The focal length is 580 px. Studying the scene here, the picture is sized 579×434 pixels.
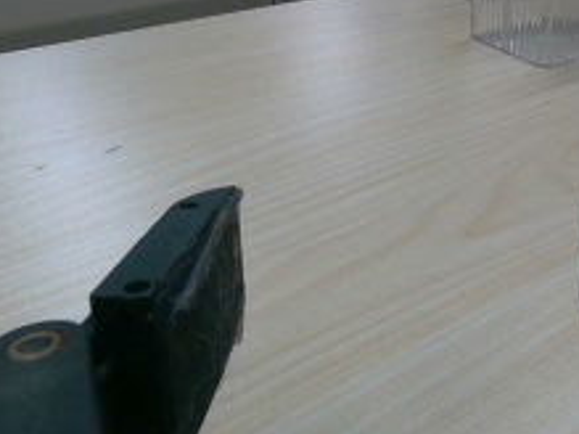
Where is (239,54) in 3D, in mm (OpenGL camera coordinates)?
(-33, 112, -397)

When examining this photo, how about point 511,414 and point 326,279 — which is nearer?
point 511,414

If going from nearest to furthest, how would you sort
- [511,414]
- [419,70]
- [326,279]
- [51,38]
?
1. [511,414]
2. [326,279]
3. [419,70]
4. [51,38]

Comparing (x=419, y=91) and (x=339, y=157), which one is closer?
(x=339, y=157)

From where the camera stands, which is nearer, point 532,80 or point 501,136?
point 501,136

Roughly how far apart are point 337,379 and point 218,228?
8.7 cm

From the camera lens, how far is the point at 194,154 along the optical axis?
279 mm

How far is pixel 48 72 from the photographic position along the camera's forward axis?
389 millimetres

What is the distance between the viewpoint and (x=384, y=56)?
0.374 m

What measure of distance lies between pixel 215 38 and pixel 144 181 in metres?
0.203

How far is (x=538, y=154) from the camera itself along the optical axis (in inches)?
9.99

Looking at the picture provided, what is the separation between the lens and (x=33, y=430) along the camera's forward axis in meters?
0.059

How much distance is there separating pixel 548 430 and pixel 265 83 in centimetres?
26.0

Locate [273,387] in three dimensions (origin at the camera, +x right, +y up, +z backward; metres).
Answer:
(-0.004, -0.047, -0.162)

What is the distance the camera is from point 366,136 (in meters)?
0.282

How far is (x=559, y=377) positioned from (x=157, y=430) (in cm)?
12.1

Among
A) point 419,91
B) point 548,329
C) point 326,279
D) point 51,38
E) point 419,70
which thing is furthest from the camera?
point 51,38

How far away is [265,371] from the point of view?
0.549 feet

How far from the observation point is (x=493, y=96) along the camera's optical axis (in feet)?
1.014

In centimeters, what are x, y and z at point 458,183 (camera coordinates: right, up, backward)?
(7.3, 1.4, -23.8)

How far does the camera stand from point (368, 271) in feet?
0.650

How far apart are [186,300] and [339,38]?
0.365 metres

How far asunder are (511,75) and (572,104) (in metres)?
0.050
